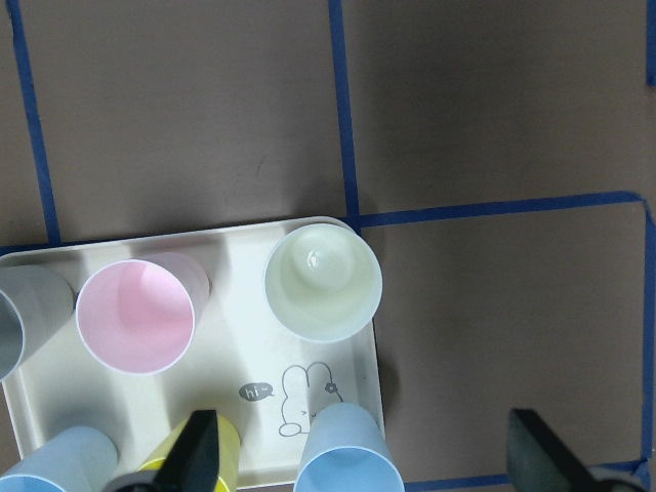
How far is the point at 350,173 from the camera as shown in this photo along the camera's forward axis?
1.234 ft

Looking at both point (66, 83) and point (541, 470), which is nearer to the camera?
point (541, 470)

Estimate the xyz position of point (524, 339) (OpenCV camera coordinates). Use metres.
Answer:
(0.163, 0.077, 0.400)

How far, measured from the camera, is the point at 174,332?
0.36 meters

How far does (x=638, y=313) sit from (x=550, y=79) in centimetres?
20.7

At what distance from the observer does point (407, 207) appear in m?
0.38

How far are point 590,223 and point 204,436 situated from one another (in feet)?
1.18

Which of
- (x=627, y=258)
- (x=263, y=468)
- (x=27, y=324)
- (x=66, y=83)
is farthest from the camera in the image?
(x=263, y=468)

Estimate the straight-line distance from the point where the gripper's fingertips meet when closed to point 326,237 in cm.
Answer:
23.1

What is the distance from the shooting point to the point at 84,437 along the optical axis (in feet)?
1.26

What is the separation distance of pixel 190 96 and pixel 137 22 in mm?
65

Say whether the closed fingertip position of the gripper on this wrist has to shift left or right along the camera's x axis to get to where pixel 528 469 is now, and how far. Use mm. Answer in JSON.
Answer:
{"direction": "right", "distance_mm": 42}

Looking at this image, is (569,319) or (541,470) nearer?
(541,470)

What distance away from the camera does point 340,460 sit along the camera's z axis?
0.41 meters

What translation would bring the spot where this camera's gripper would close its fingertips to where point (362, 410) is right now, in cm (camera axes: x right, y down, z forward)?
(1.4, 7.8, 23.5)

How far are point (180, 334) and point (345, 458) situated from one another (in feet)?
0.59

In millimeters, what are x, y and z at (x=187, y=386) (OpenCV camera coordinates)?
(-121, 117, 400)

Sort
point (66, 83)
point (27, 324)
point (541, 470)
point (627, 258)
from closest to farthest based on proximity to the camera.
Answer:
point (541, 470)
point (27, 324)
point (66, 83)
point (627, 258)

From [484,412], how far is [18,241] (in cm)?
41.1

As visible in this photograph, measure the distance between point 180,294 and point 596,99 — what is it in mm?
361

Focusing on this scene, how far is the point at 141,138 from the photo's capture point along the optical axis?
1.210 feet

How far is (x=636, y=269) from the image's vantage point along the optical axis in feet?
1.28

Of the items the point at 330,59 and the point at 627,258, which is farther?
the point at 627,258

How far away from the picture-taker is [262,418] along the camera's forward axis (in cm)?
40.8

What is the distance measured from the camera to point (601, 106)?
0.37 m

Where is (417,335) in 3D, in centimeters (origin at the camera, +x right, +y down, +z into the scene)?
(7.3, 7.4, 39.9)

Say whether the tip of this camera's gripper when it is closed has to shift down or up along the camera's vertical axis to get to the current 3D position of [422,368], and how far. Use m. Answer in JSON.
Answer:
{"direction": "down", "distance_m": 0.045}
